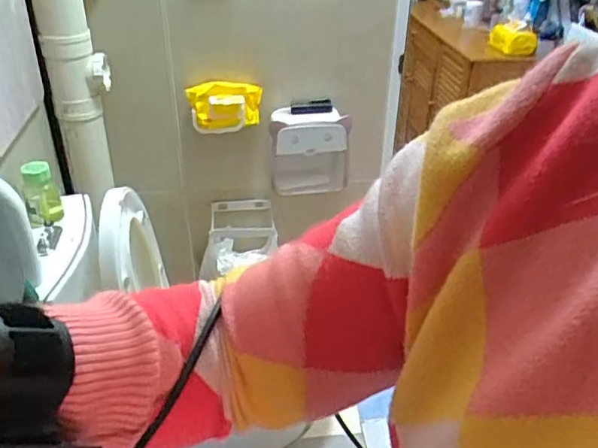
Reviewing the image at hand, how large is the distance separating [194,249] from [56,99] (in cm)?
62.5

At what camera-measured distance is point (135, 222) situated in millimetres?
1214

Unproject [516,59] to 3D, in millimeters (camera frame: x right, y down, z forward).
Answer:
(775, -589, 2019)

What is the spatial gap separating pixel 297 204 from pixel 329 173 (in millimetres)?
124

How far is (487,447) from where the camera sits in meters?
0.220

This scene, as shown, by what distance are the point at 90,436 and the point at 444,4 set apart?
8.108 feet

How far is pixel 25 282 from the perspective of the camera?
92.7 centimetres

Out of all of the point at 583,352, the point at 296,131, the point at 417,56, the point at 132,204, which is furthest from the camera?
the point at 417,56

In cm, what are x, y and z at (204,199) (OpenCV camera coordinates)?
(-27.3, -7.1, 164.3)

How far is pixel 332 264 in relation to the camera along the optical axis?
0.982ft

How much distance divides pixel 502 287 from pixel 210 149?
1.369 meters

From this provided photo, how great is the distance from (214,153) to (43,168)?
52.2cm

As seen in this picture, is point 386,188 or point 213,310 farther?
point 213,310

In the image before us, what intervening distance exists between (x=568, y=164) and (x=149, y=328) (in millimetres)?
218

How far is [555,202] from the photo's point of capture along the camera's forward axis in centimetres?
22.0

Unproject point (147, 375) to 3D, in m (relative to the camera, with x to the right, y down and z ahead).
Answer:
(-0.078, 0.078, 0.292)

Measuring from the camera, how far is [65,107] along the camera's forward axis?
133.1 centimetres

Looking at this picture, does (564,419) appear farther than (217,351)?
No

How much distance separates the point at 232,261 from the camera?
161.8 cm

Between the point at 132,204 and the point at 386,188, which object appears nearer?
the point at 386,188

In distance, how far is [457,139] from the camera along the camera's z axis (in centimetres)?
25.2

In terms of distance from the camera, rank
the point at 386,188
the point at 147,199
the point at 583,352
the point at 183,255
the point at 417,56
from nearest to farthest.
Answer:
the point at 583,352 < the point at 386,188 < the point at 147,199 < the point at 183,255 < the point at 417,56

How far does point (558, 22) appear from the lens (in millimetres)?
1915
